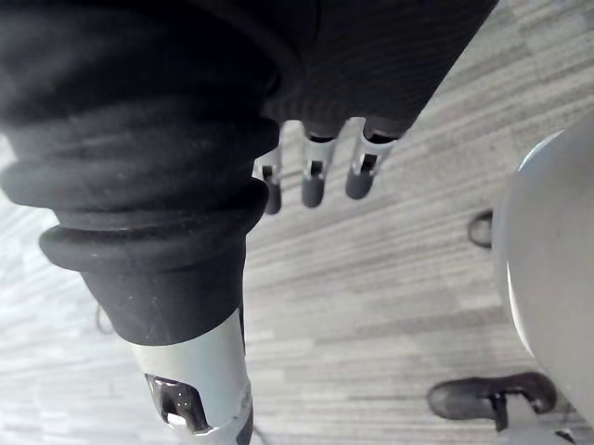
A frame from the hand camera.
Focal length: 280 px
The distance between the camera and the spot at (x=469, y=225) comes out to 531 mm.
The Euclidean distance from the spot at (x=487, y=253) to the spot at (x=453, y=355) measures 202 mm.
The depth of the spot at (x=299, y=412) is 671 mm.
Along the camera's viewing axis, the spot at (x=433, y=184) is 557 mm out.
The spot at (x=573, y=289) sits 154 mm from the camera.
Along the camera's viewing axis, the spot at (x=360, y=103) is 97 mm out.
